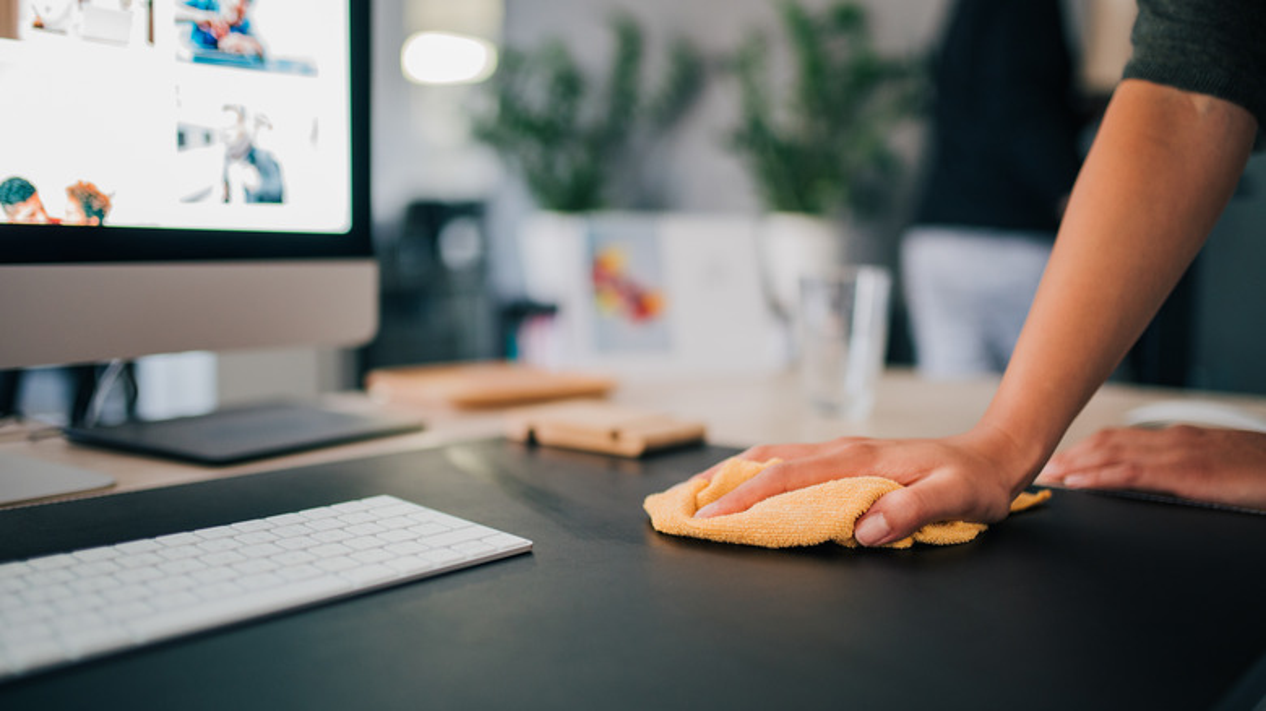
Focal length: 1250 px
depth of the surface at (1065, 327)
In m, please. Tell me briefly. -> Roughly 0.729 meters.
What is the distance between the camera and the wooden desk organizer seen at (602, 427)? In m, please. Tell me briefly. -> Approximately 0.866 meters.
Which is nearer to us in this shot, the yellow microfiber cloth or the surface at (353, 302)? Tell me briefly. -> That would be the yellow microfiber cloth.
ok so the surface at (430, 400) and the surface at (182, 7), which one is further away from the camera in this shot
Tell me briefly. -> Looks like the surface at (430, 400).
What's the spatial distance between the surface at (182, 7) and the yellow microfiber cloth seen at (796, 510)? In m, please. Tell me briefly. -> Somewhere around 0.485 meters.
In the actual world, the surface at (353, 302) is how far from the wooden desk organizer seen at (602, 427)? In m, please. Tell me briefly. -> ~0.217 meters
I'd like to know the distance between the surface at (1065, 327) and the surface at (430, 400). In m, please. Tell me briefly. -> About 0.558 meters apart.
